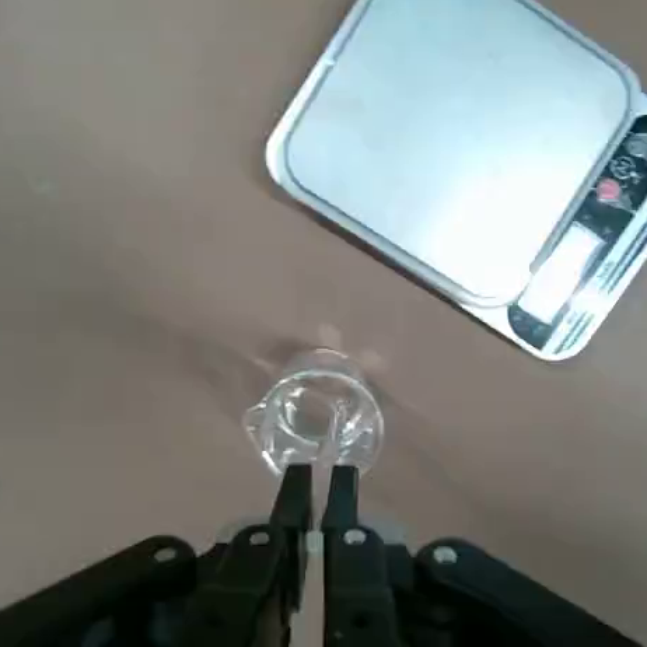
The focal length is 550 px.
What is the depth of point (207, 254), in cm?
30.8
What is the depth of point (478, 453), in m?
0.327
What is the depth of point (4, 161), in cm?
29.9
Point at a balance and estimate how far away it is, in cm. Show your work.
Location: (461, 136)
Opposite edges: (410, 272), (569, 26)
Span in the image = √((569 − 410)² + (272 − 26)²) = 293 px
Real span ≈ 14.4 cm
Distance from the camera = focal length × real span / span in the image = 550 × 14.4 / 293 = 27.0 cm
